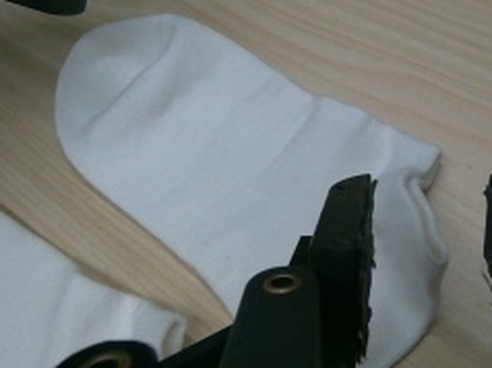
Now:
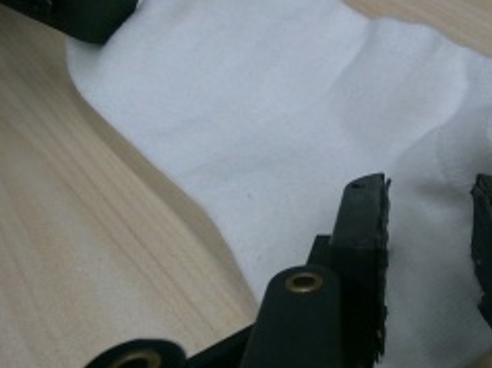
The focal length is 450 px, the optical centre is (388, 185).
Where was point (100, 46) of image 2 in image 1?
moved
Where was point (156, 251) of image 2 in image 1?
out of view
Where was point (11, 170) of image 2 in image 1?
out of view
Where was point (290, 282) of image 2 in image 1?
on the gripper
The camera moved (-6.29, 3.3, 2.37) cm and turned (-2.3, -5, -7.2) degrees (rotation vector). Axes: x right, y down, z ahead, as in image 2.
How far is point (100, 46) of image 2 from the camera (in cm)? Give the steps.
Same point in image 1: it moved, so can't triangulate
Estimated depth ≈ 15.1 cm
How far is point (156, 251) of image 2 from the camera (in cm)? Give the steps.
Same point in image 1: out of view, so can't triangulate
Estimated depth ≈ 12.3 cm
